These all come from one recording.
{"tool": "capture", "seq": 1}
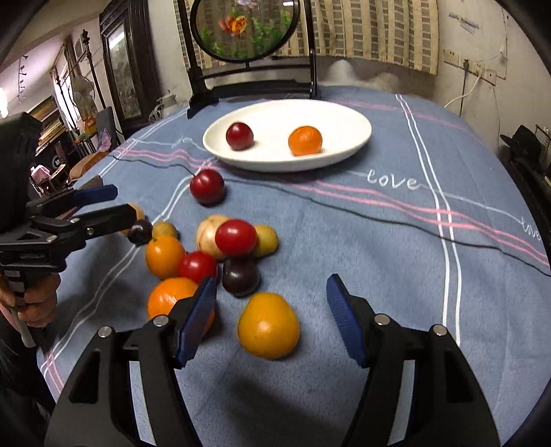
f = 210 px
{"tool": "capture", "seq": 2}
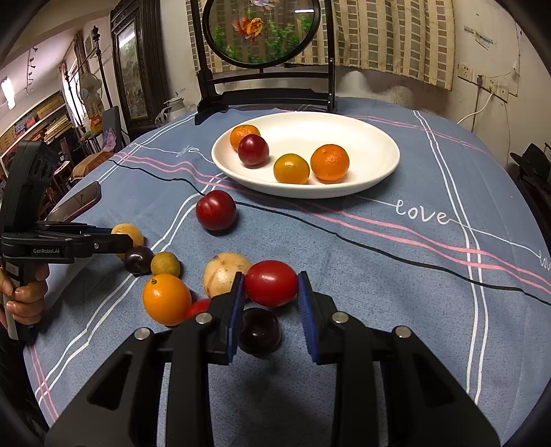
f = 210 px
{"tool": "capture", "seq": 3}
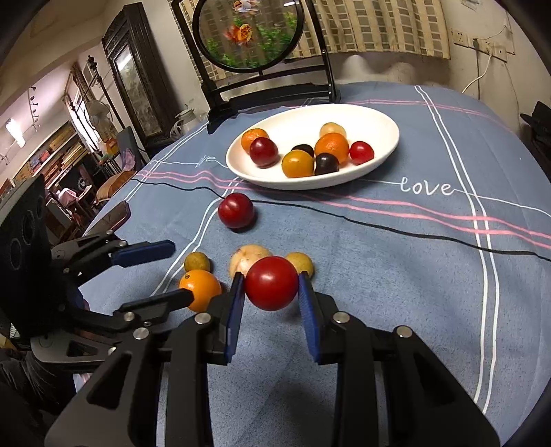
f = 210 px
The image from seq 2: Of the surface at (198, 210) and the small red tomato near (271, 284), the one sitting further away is the surface at (198, 210).
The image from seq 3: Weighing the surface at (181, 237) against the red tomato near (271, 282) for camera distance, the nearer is the red tomato near (271, 282).
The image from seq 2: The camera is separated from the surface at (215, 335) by 71 millimetres.
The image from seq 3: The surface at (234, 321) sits 86 millimetres from the camera.
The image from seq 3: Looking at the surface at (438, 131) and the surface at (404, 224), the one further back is the surface at (438, 131).
